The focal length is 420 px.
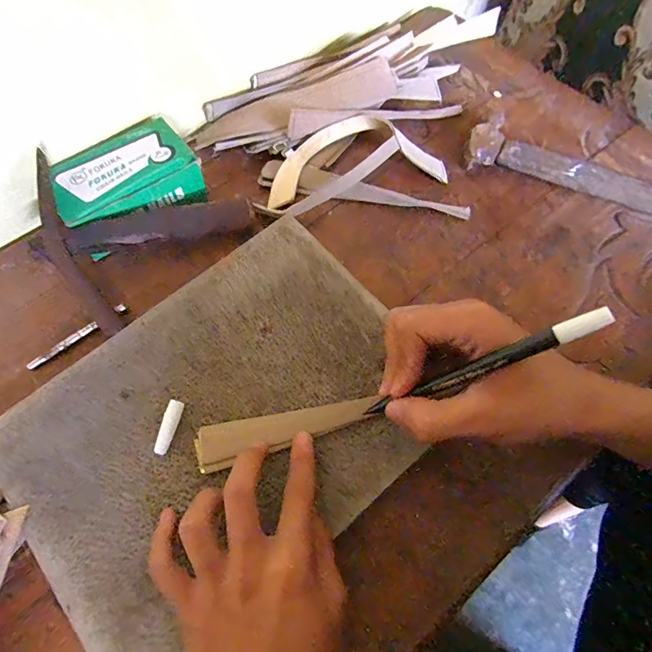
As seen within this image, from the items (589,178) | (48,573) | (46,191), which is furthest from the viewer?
(589,178)

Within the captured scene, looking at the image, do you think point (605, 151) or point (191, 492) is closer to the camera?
point (191, 492)

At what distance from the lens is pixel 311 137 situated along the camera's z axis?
41.5cm

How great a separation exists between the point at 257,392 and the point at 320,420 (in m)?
0.052

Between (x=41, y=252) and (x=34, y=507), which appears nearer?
(x=34, y=507)

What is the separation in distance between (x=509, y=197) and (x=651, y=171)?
0.147 meters

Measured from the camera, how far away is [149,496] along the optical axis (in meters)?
0.274

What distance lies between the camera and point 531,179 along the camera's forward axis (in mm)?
425

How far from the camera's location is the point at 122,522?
268mm

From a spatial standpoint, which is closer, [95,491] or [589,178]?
[95,491]

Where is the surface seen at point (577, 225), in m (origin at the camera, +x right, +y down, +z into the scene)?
(0.233, -0.094, 0.408)

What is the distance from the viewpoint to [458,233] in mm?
397

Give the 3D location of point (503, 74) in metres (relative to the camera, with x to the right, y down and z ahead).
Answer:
(0.200, -0.286, 0.491)

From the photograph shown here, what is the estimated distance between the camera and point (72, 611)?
243 millimetres

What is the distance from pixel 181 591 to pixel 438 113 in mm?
481

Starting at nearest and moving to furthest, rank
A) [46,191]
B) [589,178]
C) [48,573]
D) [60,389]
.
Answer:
[48,573] → [60,389] → [46,191] → [589,178]

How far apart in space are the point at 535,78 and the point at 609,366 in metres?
0.336

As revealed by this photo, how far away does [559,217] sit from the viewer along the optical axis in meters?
0.410

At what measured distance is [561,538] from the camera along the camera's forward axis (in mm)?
673

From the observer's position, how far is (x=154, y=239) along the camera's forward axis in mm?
343

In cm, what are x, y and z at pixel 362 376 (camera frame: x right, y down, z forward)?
(2.7, 3.8, 31.7)

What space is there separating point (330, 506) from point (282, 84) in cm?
41.7

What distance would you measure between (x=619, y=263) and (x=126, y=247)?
1.404 ft
